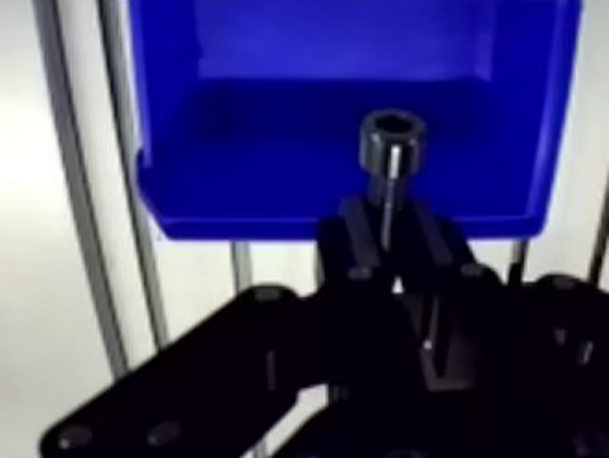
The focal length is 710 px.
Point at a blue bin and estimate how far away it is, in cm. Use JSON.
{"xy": [545, 76], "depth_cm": 24.8}
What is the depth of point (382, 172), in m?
0.16
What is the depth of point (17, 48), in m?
0.31
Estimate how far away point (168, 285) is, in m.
0.38
